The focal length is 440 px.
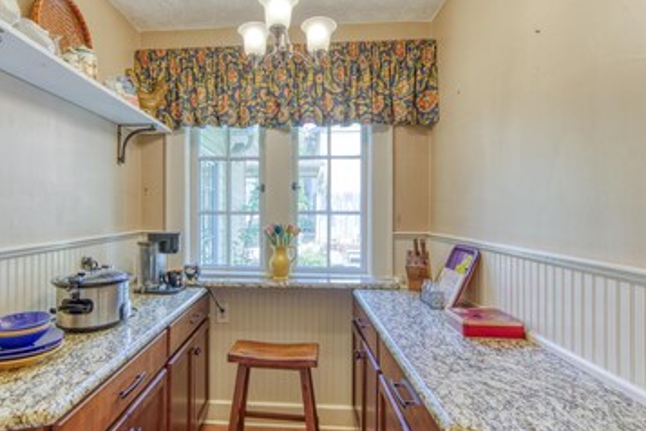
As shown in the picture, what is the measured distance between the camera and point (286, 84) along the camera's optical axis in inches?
110

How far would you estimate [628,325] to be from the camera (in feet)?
4.34

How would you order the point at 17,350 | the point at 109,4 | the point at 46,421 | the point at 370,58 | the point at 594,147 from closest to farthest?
the point at 46,421 < the point at 17,350 < the point at 594,147 < the point at 109,4 < the point at 370,58

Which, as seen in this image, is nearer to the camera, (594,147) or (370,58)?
(594,147)

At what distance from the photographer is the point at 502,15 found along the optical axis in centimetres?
199

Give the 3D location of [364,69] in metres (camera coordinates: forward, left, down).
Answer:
(2.81, -0.23, -0.91)

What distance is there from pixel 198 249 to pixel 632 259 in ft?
7.63

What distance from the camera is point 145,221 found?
9.43 ft

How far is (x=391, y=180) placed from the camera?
115 inches

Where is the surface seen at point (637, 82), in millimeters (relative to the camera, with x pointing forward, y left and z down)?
(1294, -803, -352)

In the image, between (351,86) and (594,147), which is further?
(351,86)

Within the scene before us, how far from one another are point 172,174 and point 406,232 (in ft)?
5.14

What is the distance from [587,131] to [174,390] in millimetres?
1887

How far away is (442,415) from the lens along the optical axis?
1.11 meters

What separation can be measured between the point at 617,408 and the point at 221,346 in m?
2.12

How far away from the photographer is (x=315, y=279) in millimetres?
2894

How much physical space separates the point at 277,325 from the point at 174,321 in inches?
38.2

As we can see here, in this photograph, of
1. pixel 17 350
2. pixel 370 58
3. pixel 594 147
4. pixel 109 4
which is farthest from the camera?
pixel 370 58

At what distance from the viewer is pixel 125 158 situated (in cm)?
263

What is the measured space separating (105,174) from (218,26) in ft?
4.03

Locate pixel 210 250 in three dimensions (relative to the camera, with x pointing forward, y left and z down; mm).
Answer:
(2996, 800, 240)

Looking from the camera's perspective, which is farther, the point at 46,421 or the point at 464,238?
the point at 464,238

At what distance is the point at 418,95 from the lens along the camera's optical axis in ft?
9.30
